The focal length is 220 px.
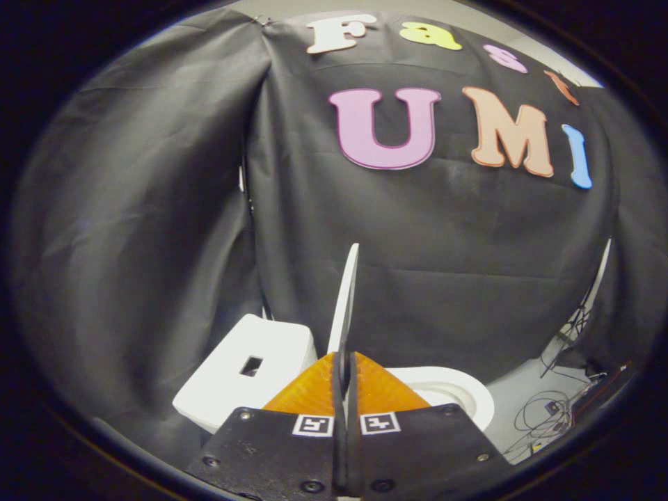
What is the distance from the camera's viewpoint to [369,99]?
0.532m

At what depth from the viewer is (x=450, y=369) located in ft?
1.590

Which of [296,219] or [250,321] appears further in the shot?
[296,219]

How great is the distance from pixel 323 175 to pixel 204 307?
526 millimetres

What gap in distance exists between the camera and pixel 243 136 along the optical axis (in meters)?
0.552

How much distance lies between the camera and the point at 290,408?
71 mm

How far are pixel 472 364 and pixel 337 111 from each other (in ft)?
3.915

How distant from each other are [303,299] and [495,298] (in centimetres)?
65.7

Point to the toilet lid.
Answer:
(346, 298)

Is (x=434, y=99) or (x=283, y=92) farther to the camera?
(x=283, y=92)

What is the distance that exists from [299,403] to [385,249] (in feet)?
1.979

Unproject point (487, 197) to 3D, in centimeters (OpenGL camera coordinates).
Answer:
(45.1, 18.6, -53.3)

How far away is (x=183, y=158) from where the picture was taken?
1.214ft

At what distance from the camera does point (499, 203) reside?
527 mm

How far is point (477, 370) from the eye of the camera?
0.681m

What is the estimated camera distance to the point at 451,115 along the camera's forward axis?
480 mm

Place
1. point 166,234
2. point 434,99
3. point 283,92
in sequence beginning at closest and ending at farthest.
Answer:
1. point 166,234
2. point 434,99
3. point 283,92

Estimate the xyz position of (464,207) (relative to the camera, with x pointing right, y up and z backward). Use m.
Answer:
(0.376, 0.148, -0.561)
